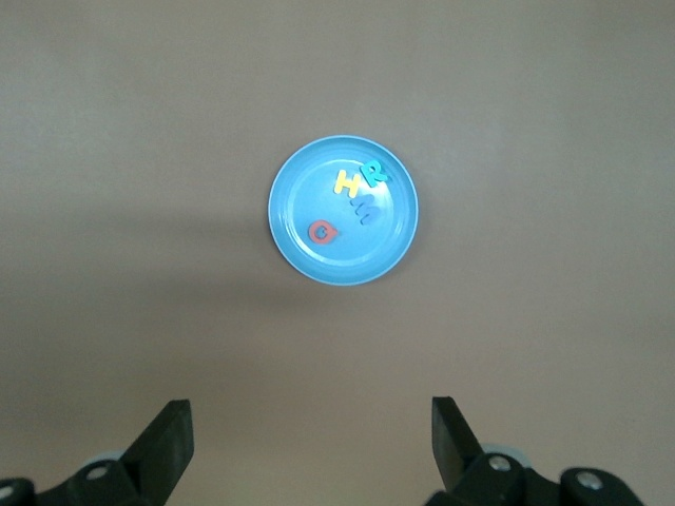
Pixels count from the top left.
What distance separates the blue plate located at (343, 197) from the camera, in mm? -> approximately 555 millimeters
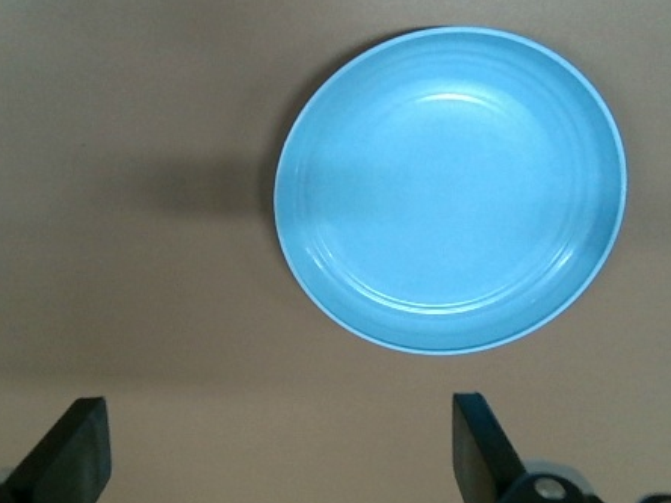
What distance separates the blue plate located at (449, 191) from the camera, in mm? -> approximately 348 millimeters
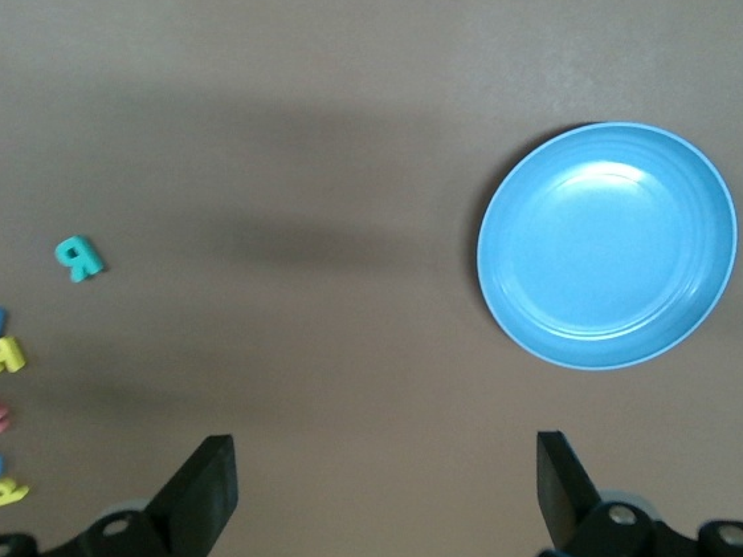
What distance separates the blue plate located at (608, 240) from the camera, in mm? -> approximately 409 millimeters
